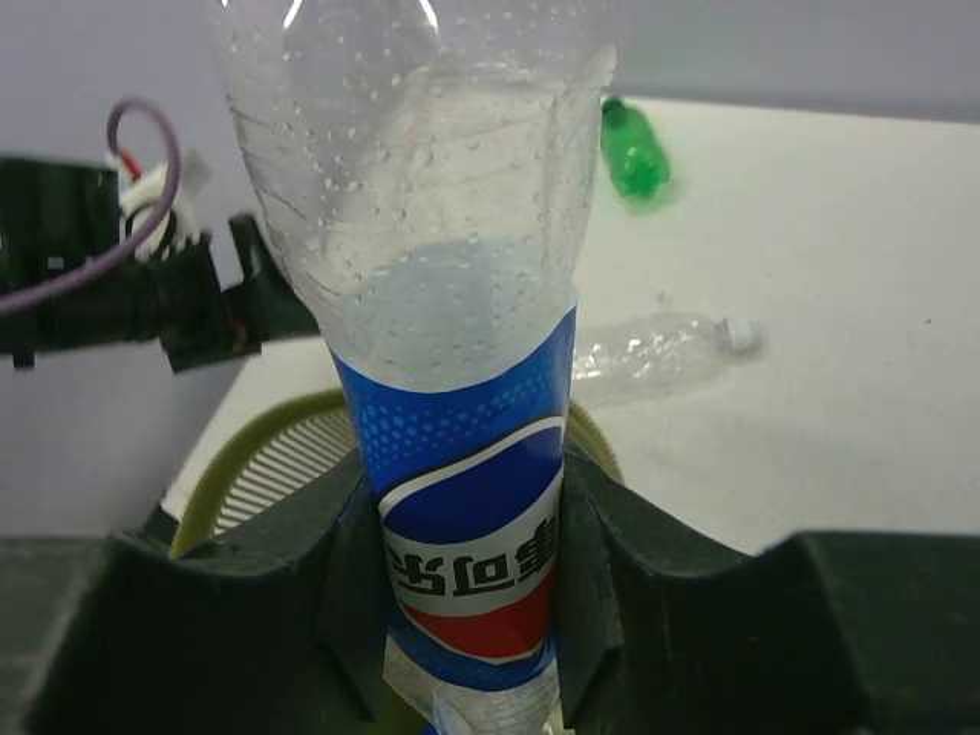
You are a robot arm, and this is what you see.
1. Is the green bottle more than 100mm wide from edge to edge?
no
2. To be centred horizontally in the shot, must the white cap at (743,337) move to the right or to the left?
left
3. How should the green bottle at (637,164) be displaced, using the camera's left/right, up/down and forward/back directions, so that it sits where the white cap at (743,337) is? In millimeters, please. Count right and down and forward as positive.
[71, 180, -85]
